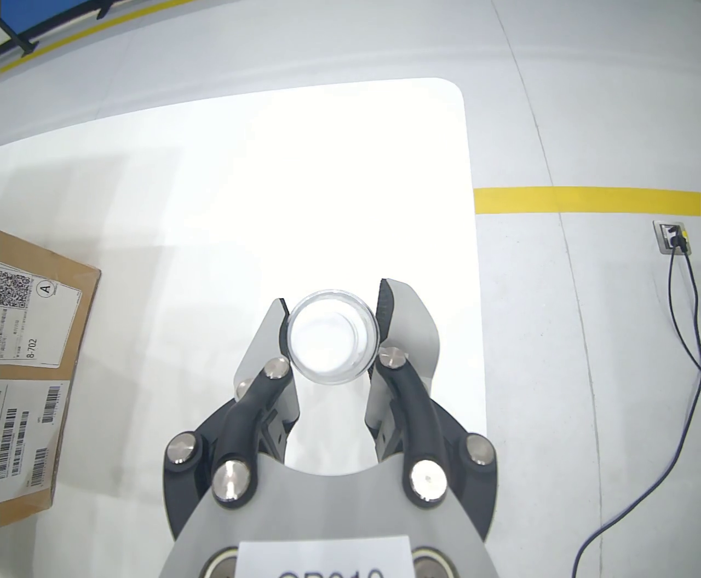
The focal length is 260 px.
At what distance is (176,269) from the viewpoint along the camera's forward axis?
250mm

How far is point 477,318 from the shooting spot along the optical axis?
0.677ft

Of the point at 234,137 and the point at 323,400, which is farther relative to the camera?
the point at 234,137

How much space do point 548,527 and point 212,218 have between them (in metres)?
1.059

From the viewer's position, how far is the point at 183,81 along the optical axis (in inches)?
49.77

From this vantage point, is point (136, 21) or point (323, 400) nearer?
point (323, 400)

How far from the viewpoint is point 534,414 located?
2.380ft

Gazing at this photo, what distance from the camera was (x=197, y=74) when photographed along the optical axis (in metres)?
1.260

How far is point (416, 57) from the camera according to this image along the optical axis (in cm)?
110.8

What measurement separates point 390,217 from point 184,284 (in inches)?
7.86

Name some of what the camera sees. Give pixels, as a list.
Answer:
- clear glass cup (334,342)

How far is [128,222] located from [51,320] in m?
0.115

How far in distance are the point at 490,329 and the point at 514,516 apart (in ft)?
1.655

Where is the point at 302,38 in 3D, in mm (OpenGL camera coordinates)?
(-200, 1222, -1233)

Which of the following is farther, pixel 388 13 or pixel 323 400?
pixel 388 13

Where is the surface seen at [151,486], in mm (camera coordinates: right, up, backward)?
(-156, -163, -206)

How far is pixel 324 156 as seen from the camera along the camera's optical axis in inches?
10.32

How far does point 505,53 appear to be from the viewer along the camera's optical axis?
3.458 feet
